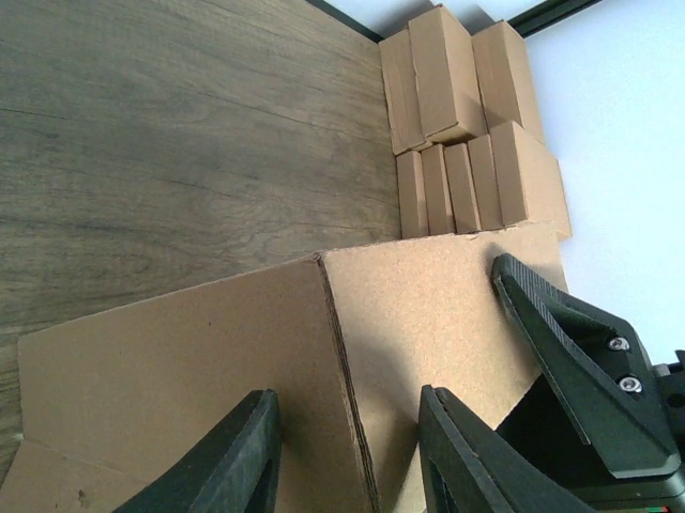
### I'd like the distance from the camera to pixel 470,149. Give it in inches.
Roughly 22 in

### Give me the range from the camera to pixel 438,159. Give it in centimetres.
Roughly 59 cm

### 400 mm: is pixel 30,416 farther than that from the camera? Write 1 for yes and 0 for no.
0

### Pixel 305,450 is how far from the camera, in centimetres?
Roughly 9 cm

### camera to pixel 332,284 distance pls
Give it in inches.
Roughly 3 in

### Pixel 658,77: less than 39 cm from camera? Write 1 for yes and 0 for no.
0

